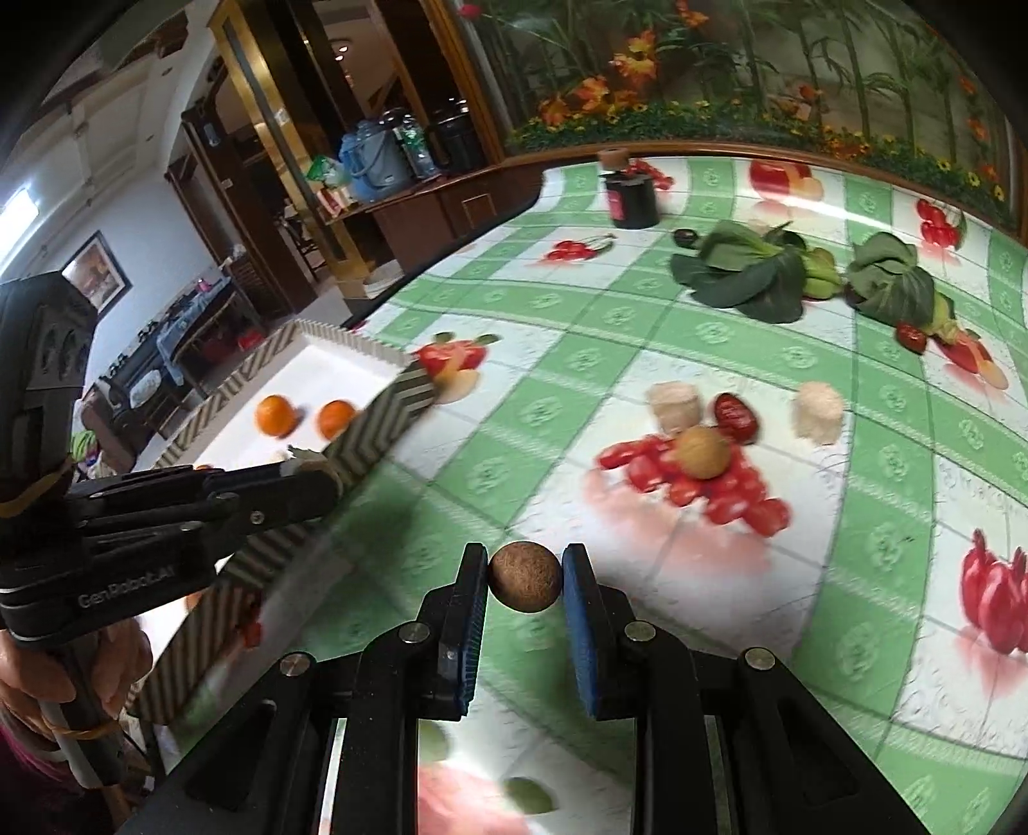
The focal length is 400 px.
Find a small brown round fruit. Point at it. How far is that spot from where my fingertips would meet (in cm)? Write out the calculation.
Where the fingertips would meet: pixel (521, 566), depth ≈ 12.9 cm
Small brown round fruit: pixel (525, 577), depth ≈ 11.1 cm
Ahead = object depth - fingertip depth = 11.1 - 12.9 = -1.8 cm
Right of the fingertips ≈ 0.1 cm
Down from the fingertips ≈ -0.2 cm
Distance = √(ahead² + right² + down²) = √((-1.8)² + 0.1² + (-0.2)²) = 1.8 cm
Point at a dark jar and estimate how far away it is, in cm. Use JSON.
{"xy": [631, 196], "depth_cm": 33.6}
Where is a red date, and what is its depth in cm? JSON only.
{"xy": [734, 416], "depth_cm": 16.2}
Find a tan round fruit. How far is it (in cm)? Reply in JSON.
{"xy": [705, 453], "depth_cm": 15.2}
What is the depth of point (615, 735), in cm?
11.2
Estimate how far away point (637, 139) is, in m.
0.84
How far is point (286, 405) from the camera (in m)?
0.28
